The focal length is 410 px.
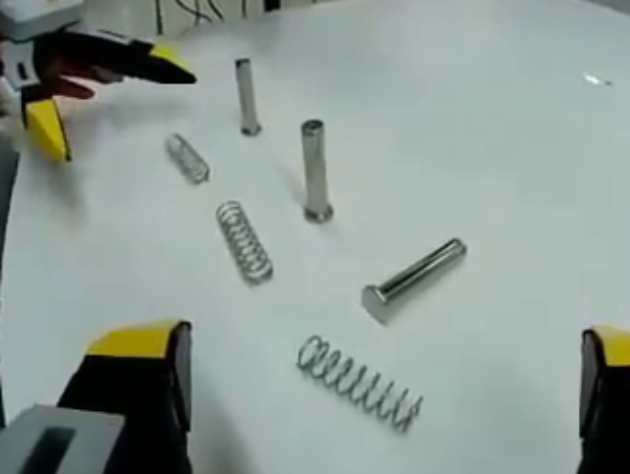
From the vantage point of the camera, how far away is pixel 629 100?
0.33 m

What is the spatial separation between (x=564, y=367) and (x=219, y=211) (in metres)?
0.19

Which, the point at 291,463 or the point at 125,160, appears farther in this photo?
the point at 125,160

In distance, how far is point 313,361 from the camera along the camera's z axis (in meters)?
0.17

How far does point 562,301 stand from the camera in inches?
6.97

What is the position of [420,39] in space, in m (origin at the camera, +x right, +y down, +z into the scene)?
(0.133, -0.251, 0.474)

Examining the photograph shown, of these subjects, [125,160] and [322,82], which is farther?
[322,82]

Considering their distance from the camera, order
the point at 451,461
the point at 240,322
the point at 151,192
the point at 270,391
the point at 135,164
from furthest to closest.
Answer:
the point at 135,164 > the point at 151,192 > the point at 240,322 > the point at 270,391 > the point at 451,461

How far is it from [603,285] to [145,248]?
251mm

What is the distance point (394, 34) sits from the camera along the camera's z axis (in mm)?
492

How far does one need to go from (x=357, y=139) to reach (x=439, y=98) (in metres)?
0.11

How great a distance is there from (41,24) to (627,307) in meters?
0.42

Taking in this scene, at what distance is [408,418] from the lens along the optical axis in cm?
14.8

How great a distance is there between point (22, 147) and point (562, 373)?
0.45 m

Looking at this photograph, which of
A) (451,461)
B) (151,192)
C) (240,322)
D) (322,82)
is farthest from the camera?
(322,82)

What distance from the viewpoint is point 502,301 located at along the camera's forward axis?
183 mm

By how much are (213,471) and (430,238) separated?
0.521 feet

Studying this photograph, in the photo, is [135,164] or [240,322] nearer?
[240,322]

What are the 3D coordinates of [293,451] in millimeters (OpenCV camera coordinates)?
(-11, 82, 143)

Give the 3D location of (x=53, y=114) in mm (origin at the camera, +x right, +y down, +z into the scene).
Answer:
(-174, -68, 223)

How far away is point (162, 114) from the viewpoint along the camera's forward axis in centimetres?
34.8

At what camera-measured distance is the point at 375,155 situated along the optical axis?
0.921 ft

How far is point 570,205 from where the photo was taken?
0.23 m
